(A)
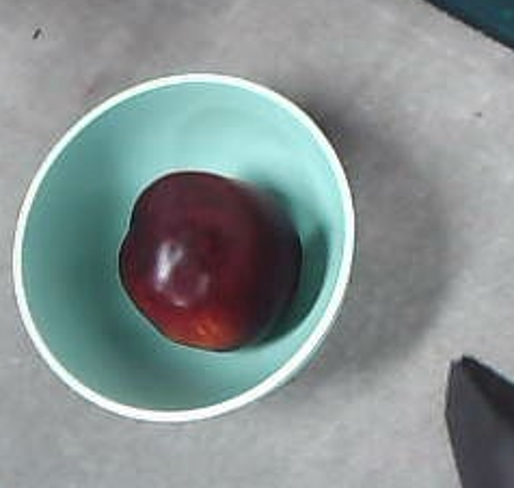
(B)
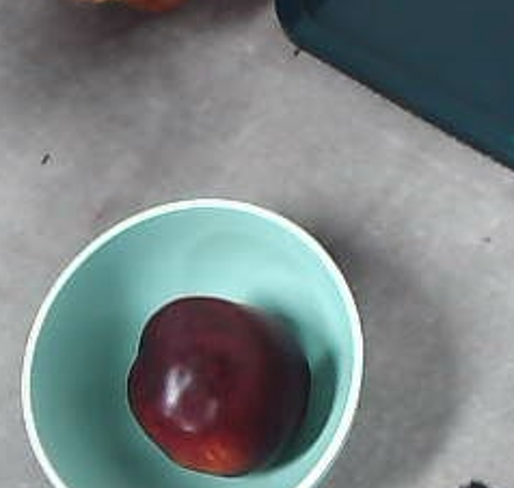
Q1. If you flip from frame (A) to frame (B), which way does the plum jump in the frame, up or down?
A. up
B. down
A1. B.

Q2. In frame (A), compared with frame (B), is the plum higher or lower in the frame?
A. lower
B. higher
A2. B.

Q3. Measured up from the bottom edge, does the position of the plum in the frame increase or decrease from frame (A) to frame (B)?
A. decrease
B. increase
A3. A.

